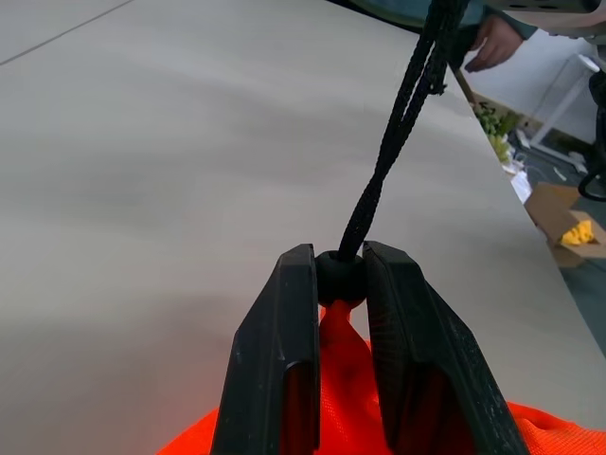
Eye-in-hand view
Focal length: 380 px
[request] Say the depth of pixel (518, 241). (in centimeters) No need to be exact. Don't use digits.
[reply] Twenty-seven centimetres.
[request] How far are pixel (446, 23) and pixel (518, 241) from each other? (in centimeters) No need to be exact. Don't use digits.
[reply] Twenty-three centimetres.
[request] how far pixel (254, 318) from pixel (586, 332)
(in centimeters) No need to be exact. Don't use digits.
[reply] Twenty-four centimetres.
